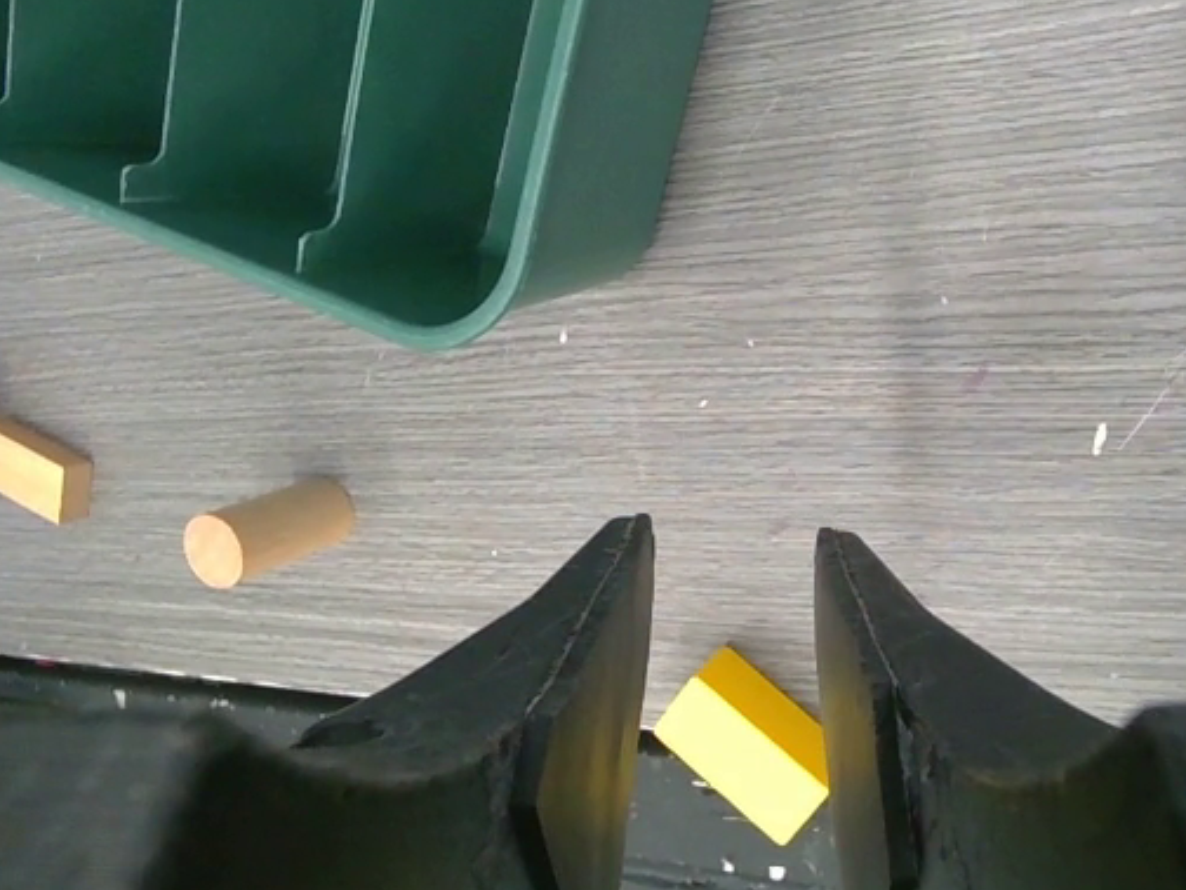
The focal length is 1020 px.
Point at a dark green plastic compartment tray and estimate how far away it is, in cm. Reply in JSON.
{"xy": [260, 67], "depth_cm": 28.5}
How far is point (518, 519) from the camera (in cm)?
33.3
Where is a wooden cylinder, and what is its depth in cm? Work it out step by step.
Pixel: (274, 528)
Edges: (189, 560), (352, 505)
Size in pixels = sqrt((352 - 189)**2 + (560 - 505)**2) = 172 px
Physical size ~ 5.3 cm
Distance from the camera = focal length * physical size / size in pixels = 1020 * 5.3 / 172 = 31.4 cm
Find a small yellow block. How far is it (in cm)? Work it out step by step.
Pixel: (737, 728)
Edges: (716, 788), (791, 700)
Size in pixels = sqrt((791 - 716)**2 + (788 - 700)**2) = 116 px
Physical size ~ 3.3 cm
Distance from the camera = focal length * physical size / size in pixels = 1020 * 3.3 / 116 = 29.0 cm
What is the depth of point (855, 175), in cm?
27.4
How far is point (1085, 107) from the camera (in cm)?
25.0
